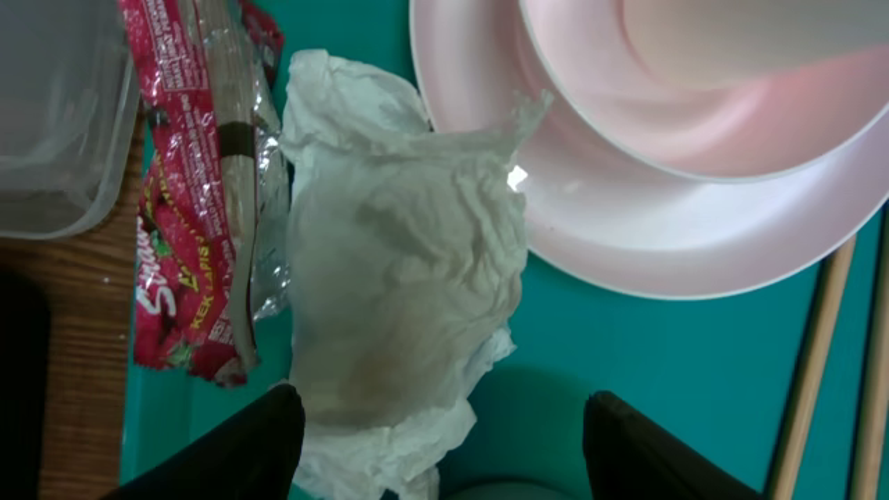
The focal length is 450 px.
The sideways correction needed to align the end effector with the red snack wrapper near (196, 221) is 7.2 cm to the left.
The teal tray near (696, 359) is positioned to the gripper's right.
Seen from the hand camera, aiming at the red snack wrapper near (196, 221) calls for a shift up.
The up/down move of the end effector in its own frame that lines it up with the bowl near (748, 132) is 4.0 cm up.
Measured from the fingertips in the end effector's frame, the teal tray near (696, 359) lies 9.9 cm to the right, 4.4 cm down and 6.9 cm forward.
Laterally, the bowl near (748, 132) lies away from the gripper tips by 10.8 cm to the right.
